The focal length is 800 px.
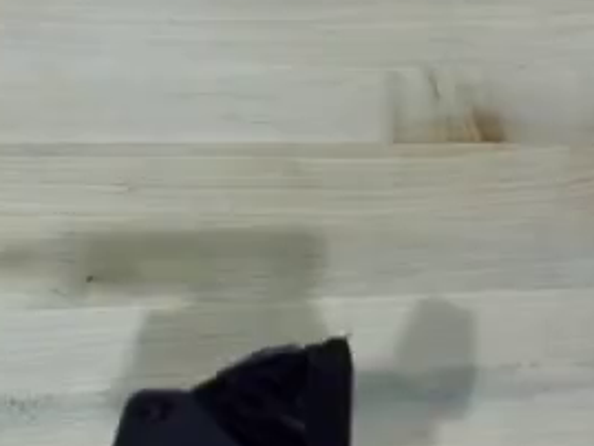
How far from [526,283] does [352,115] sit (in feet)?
0.491

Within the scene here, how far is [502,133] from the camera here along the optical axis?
49.9 centimetres

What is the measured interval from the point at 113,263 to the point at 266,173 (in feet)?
0.331

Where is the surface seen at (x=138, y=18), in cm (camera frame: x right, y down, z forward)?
(-8.9, -11.4, 47.4)

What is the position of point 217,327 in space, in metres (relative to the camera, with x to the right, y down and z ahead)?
(-0.045, 0.061, 0.465)

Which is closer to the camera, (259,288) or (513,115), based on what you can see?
(259,288)

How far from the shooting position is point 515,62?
0.504m

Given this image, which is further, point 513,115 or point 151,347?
point 513,115

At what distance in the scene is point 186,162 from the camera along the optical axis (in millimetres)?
471

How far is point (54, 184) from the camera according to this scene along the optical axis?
1.509 ft

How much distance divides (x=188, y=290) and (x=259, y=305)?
0.136 ft

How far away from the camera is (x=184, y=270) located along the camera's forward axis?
1.528ft

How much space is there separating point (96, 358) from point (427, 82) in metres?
0.254

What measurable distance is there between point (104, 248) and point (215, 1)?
0.510ft

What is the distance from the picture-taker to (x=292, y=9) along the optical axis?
1.598ft

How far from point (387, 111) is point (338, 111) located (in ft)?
0.097

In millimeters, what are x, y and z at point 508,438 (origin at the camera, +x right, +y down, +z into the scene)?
(132, 134, 484)

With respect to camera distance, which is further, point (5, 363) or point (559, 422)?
point (559, 422)

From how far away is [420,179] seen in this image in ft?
1.604

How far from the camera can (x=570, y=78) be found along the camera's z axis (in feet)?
1.669

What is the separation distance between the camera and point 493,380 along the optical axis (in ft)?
1.592
